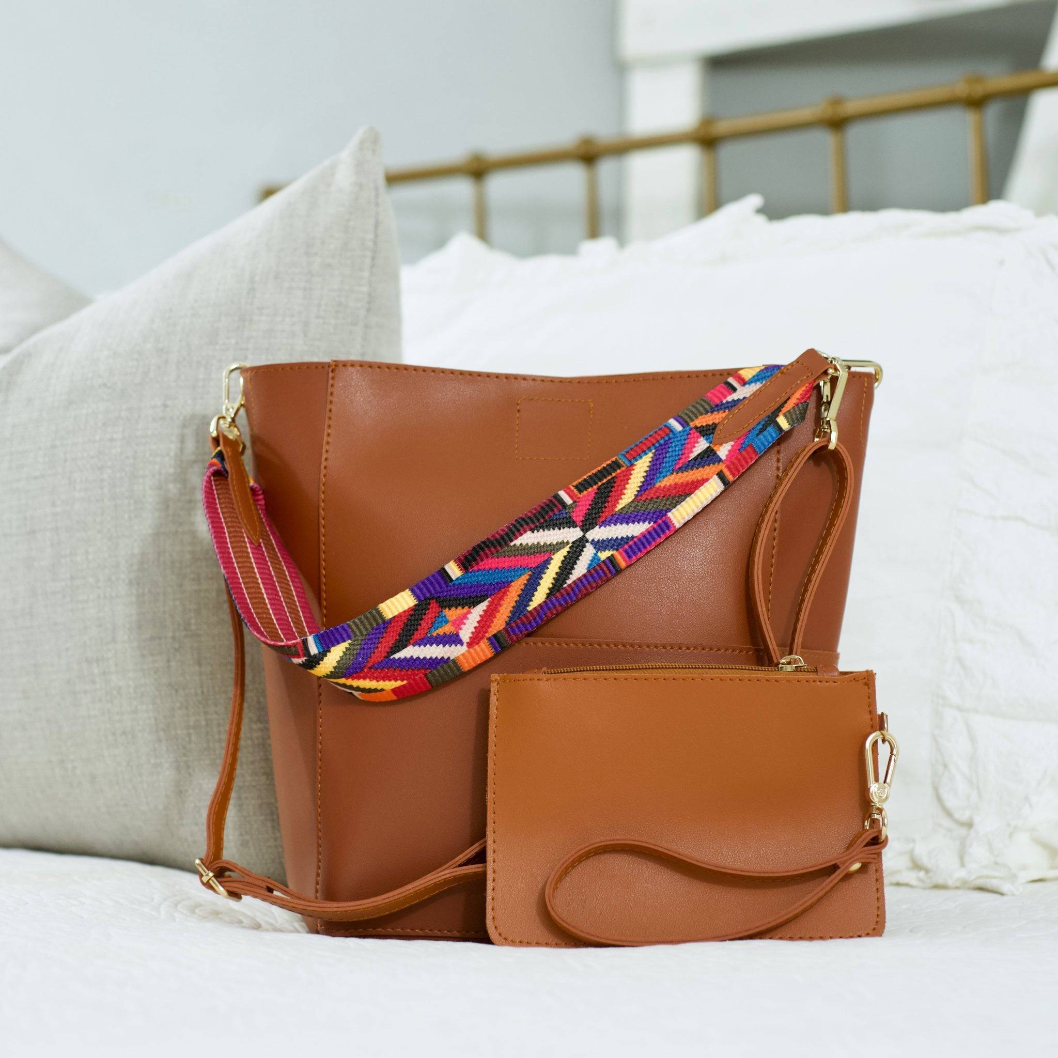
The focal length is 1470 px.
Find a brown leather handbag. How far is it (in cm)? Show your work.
Location: (405, 522)
Edge pixels: (199, 866), (812, 353)
Size in the image = √((812 - 199)² + (866 - 353)²) = 799 px
True size ≈ 40.5 cm
Depth = focal length · true size / size in the image = 1470 · 40.5 / 799 = 74.5 cm
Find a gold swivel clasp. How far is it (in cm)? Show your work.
Location: (887, 778)
Edge pixels: (883, 839), (884, 713)
Size in the image = √((884 - 883)² + (839 - 713)²) = 126 px
True size ≈ 6.0 cm
Depth = focal length · true size / size in the image = 1470 · 6.0 / 126 = 70.0 cm
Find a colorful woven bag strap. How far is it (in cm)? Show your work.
Location: (514, 550)
Edge pixels: (250, 629), (842, 381)
Size in the image = √((842 - 250)² + (629 - 381)²) = 642 px
True size ≈ 32.0 cm
Depth = focal length · true size / size in the image = 1470 · 32.0 / 642 = 73.3 cm
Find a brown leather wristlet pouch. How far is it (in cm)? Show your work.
Location: (690, 792)
Edge pixels: (487, 852), (889, 737)
Size in the image = √((889 - 487)² + (852 - 737)²) = 418 px
True size ≈ 19.5 cm
Depth = focal length · true size / size in the image = 1470 · 19.5 / 418 = 68.6 cm
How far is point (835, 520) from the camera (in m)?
0.75
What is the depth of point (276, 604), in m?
0.75
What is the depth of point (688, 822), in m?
0.68
